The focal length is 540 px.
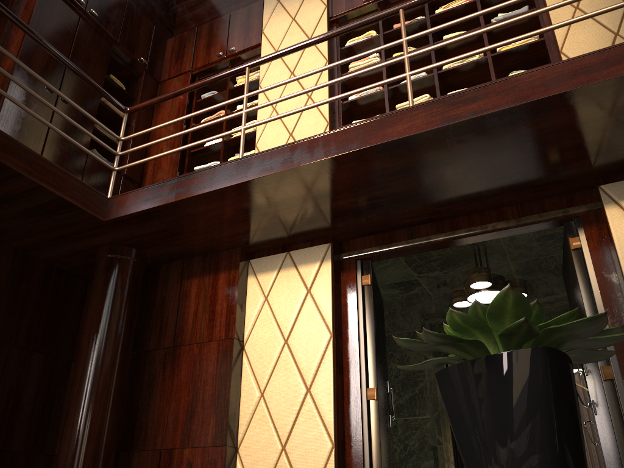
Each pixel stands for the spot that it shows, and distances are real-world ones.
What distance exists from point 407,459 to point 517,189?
2.35m

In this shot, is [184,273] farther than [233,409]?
Yes

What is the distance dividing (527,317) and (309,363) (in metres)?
2.60

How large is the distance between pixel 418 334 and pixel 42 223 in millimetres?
3178

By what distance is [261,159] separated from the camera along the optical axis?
9.37 feet

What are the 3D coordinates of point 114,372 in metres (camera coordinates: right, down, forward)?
(-1.17, 0.82, 3.21)

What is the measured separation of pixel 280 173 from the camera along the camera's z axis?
2.77 meters

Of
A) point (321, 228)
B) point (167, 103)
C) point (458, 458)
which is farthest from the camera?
point (167, 103)

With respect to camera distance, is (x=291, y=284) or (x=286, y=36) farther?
(x=286, y=36)

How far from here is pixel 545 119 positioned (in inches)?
93.8

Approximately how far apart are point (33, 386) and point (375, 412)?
2194mm

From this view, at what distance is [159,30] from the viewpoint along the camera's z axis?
561 cm

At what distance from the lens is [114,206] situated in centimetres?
324

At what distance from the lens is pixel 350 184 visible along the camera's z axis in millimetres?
2864

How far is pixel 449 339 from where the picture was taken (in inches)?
21.4

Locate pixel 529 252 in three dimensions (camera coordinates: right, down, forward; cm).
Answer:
(155, 13, 384)

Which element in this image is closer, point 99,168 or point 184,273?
point 184,273

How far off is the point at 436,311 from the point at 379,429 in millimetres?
1793

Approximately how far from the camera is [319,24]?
4.26 m

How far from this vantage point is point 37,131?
3674mm

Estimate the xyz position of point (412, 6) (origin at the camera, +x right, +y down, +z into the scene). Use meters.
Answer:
(0.54, -1.22, 2.89)

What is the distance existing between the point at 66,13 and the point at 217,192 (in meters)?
2.34

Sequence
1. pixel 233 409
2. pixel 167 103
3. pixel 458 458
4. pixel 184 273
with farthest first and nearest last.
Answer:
pixel 167 103 → pixel 458 458 → pixel 184 273 → pixel 233 409
